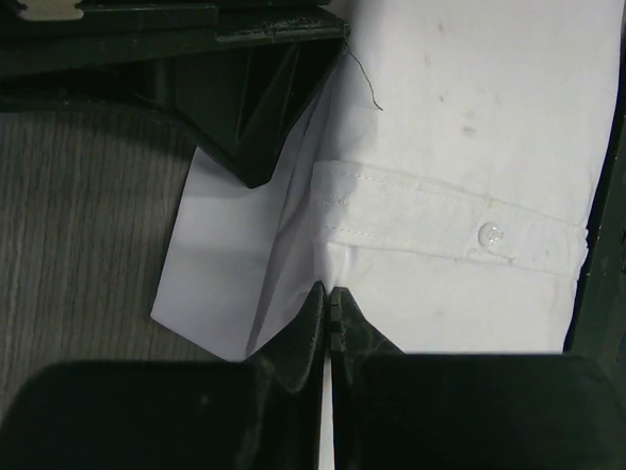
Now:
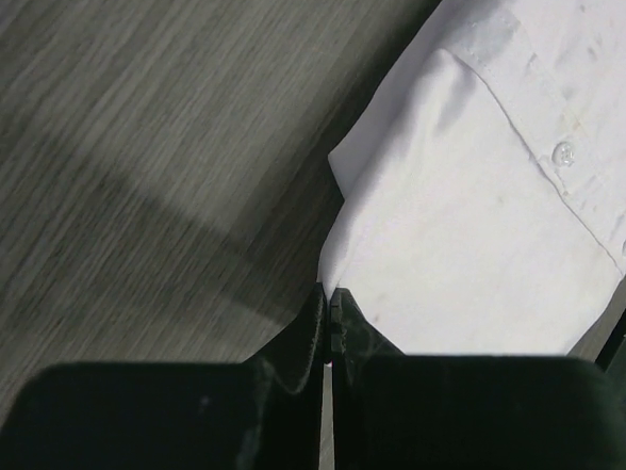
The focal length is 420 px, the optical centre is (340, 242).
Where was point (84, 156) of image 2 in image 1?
out of view
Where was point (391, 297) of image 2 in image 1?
hidden
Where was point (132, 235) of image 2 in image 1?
out of view
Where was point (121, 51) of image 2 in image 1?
out of view
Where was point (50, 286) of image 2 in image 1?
out of view
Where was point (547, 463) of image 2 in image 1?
on the gripper
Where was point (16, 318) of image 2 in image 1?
out of view
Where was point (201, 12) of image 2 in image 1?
out of view
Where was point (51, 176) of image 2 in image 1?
out of view
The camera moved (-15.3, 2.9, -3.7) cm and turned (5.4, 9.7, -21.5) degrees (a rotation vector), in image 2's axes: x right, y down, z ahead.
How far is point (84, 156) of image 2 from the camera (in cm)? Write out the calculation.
Same point in image 1: out of view, so can't triangulate
Depth ≈ 14.0 cm
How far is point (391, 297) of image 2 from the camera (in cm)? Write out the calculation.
Same point in image 1: hidden, so can't triangulate
Depth ≈ 17.4 cm
